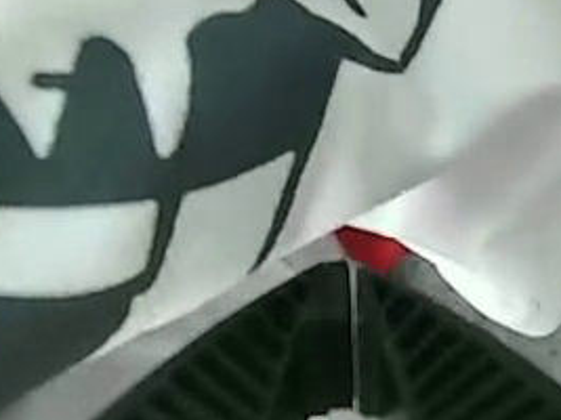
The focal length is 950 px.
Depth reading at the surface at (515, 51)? 126 mm
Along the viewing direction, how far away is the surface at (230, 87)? 112 mm
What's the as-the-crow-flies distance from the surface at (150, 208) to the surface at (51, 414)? 29 mm
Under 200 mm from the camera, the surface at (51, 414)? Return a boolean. true
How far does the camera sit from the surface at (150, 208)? 107 mm
